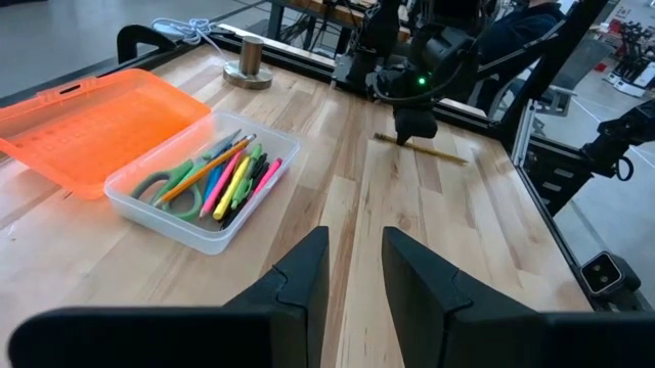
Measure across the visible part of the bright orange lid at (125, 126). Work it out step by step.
True span ~ 21.7 cm
Edges: (20, 160), (201, 103)
Span in pixels = sqrt((201 - 20)**2 + (160 - 103)**2) = 190 px
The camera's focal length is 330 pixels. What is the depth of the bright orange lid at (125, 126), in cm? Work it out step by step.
Depth = focal length * true span / span in pixels = 330 * 21.7 / 190 = 37.7 cm
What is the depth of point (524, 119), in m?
0.723
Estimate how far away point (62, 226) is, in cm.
30.3
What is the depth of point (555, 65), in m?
0.670
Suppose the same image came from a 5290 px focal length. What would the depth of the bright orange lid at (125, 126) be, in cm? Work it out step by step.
Depth = focal length * true span / span in pixels = 5290 * 21.7 / 190 = 604.2 cm
